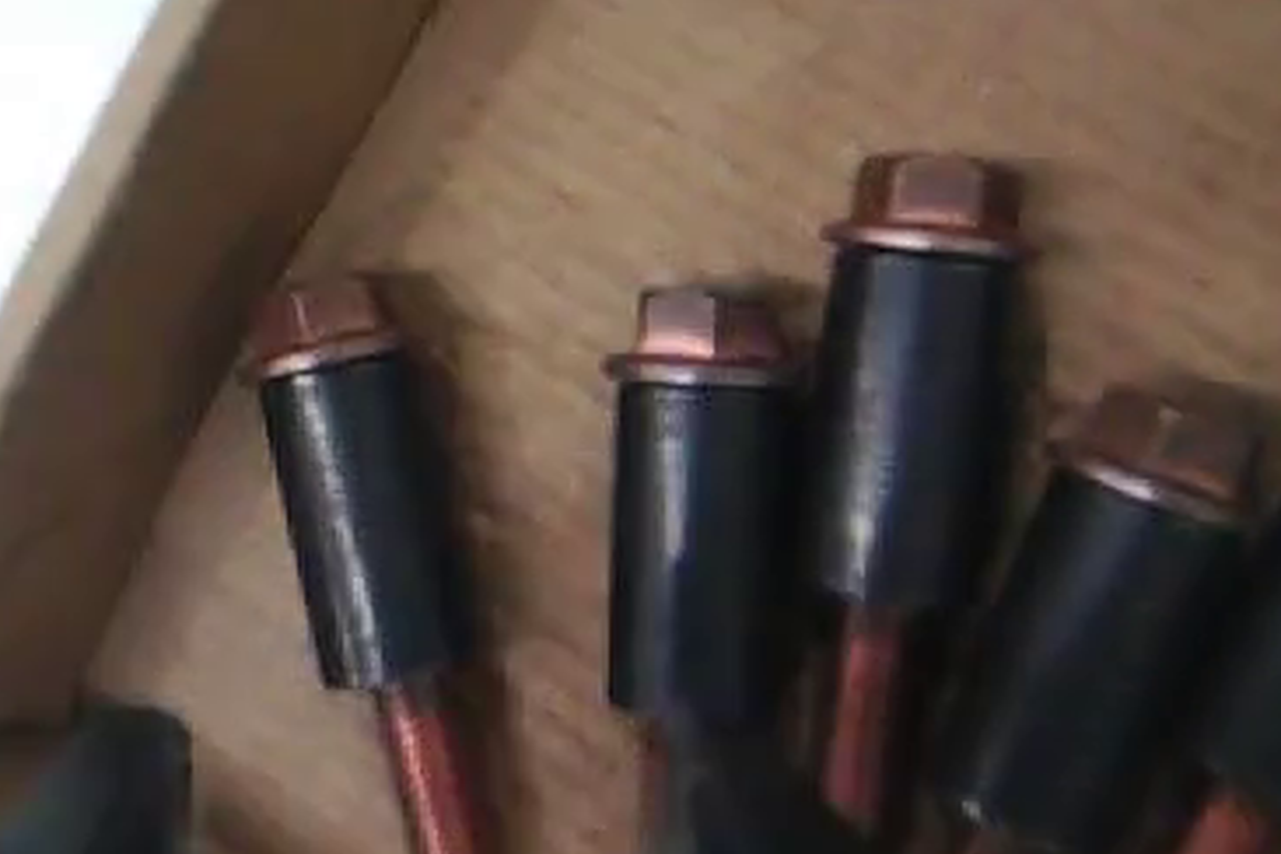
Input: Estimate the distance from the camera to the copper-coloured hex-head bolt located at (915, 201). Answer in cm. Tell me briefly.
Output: About 17.9 cm.
